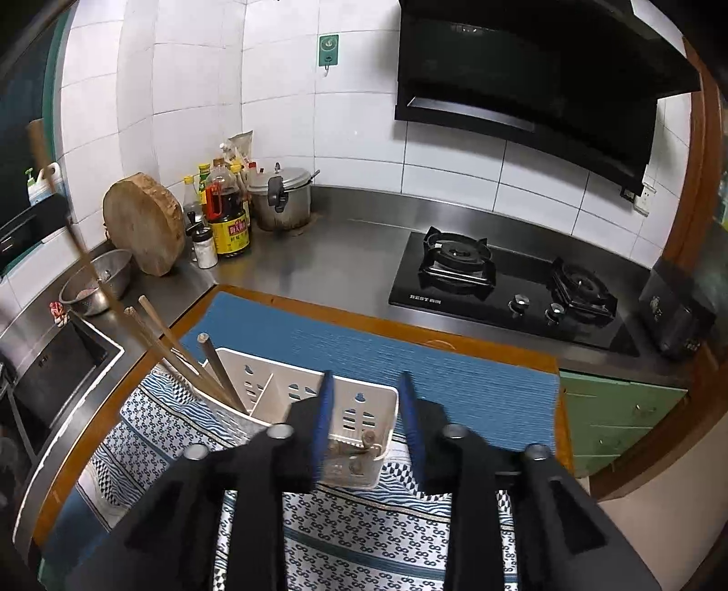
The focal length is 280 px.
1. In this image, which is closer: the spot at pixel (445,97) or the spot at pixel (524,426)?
the spot at pixel (524,426)
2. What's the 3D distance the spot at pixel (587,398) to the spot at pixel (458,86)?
93.6 cm
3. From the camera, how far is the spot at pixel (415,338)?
51.2 cm
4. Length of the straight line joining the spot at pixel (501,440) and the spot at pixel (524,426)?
4.9 cm
